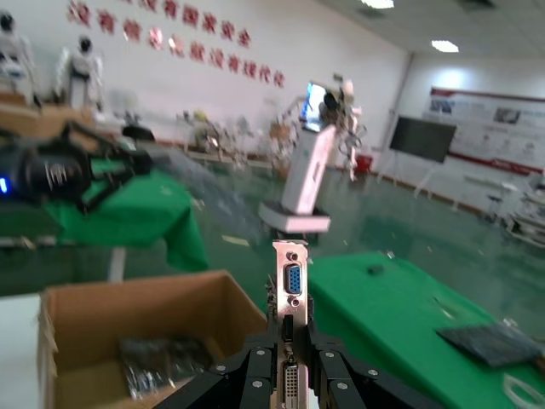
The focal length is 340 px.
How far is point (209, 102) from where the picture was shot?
6.674m

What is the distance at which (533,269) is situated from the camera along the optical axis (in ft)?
15.748

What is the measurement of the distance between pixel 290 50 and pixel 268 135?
1.927 metres

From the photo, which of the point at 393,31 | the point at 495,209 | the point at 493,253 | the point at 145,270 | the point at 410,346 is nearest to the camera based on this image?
the point at 410,346

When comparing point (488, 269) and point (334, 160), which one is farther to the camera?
point (334, 160)

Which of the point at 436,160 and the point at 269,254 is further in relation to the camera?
the point at 436,160

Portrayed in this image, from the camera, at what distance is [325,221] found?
11.573ft

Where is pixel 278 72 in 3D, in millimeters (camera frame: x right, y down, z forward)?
(81, -2911, 7239)

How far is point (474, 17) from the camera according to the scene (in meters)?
6.046

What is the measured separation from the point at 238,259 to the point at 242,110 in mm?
5029

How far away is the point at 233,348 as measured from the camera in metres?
0.647

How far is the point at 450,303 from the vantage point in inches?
47.56

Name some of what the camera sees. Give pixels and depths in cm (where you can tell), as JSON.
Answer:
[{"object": "graphics card", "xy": [289, 316]}, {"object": "box", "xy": [129, 333], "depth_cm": 60.0}]

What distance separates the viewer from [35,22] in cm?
480.8

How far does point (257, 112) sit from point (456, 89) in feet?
16.041

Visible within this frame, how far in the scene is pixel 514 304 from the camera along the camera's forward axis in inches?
135.54

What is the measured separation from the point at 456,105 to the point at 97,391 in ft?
30.269

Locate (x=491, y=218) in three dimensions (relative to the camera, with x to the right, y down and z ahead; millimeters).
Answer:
(4482, 243, 6814)
